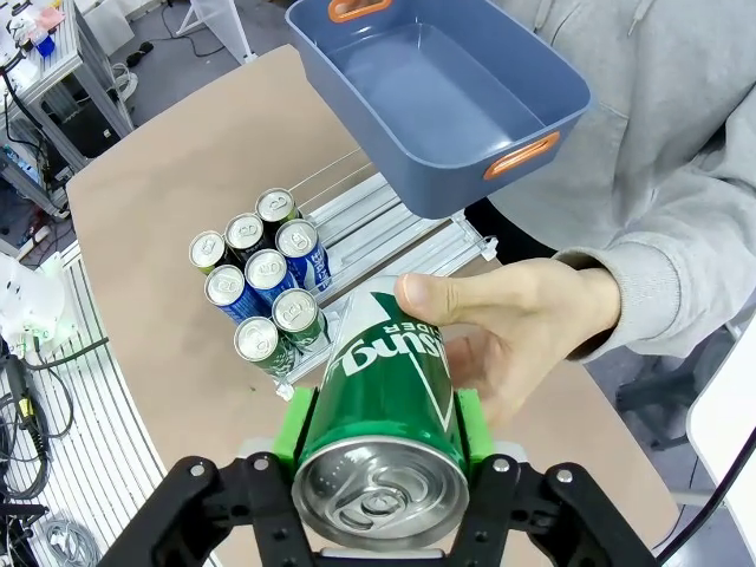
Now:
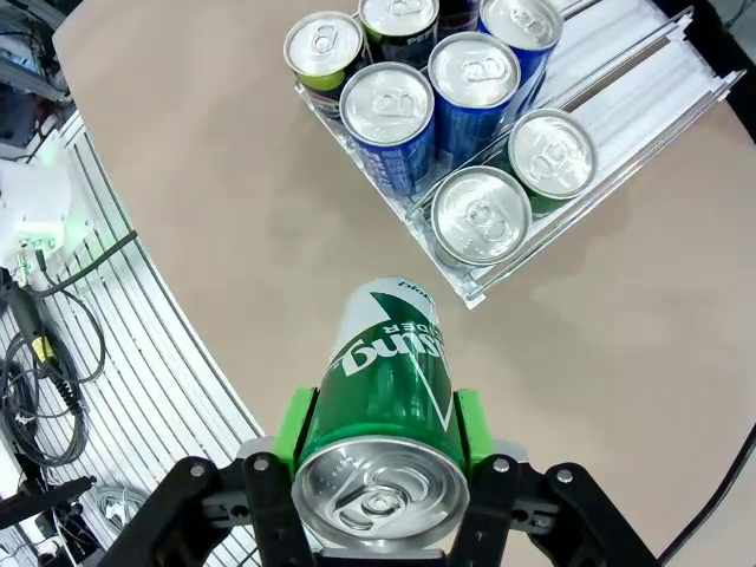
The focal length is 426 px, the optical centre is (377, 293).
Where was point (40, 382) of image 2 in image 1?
[18, 433]
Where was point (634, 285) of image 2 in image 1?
hidden
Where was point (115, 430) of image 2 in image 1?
[70, 477]
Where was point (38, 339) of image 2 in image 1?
[24, 400]
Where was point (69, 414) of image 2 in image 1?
[36, 460]
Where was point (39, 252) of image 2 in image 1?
[36, 338]
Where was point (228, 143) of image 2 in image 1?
[167, 292]
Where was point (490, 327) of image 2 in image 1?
hidden
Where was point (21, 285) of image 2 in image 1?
[20, 357]
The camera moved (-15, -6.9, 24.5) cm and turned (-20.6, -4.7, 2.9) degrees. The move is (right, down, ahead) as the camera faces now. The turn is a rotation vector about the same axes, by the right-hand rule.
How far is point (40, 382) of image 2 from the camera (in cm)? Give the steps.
Same point in image 1: (18, 433)
Lens distortion: too large to triangulate
Estimated depth: about 57.6 cm
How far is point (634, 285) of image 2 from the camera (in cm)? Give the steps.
Same point in image 1: hidden, so can't triangulate
Estimated depth: about 33.0 cm
